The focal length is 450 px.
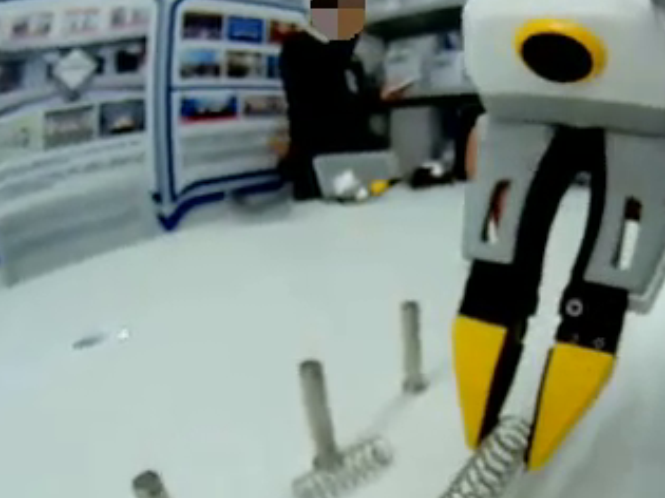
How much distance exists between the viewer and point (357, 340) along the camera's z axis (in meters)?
0.354

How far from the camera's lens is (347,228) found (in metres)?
0.848

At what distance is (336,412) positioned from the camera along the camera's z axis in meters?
0.256

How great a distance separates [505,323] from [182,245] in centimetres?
81.9

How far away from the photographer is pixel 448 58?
2488 mm

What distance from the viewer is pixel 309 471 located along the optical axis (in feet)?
0.675

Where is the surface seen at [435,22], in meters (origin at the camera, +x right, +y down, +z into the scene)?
(0.531, -1.424, 2.484)

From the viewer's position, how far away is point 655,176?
121 mm

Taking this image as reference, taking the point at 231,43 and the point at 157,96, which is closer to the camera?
the point at 157,96

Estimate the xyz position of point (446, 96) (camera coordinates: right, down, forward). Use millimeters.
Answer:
(613, -910, 2465)

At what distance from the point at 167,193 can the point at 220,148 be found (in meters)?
0.376

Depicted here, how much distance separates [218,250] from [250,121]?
1820 millimetres

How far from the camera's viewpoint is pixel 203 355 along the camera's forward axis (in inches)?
14.16

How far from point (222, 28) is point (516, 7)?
2490 mm

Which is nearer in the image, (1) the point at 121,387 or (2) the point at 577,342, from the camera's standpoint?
(2) the point at 577,342

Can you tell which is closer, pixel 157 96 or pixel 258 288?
pixel 258 288

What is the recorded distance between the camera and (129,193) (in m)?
1.025
